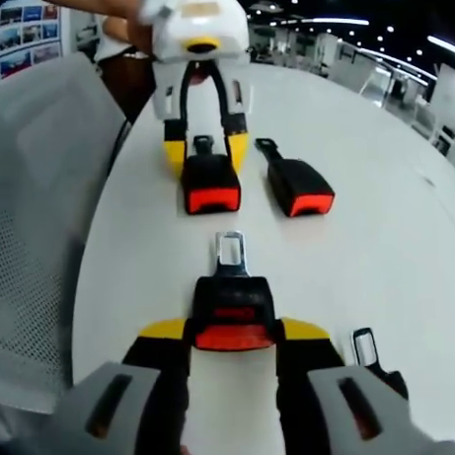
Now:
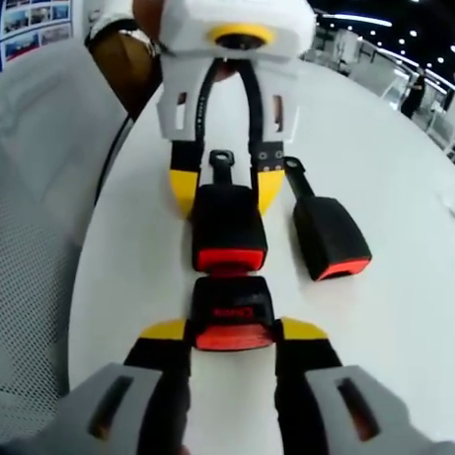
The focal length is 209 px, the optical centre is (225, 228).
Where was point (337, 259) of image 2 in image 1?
[301, 191]
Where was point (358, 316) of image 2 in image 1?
[335, 247]
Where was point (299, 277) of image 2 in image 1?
[275, 216]
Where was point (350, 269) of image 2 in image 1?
[318, 206]
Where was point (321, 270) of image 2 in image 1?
[290, 205]
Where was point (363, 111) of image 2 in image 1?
[338, 104]
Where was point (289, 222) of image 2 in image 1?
[265, 182]
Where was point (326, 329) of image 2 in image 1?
[305, 255]
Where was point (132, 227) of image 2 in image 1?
[136, 191]
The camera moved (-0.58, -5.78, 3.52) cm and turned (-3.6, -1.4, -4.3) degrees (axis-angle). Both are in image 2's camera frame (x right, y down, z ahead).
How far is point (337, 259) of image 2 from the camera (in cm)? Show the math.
Match in image 1: (301, 191)
Lens distortion: too large to triangulate
Depth by eye ≈ 13.1 cm
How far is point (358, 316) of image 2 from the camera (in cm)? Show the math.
Match in image 1: (335, 247)
Lens distortion: too large to triangulate
Depth by eye ≈ 13.4 cm
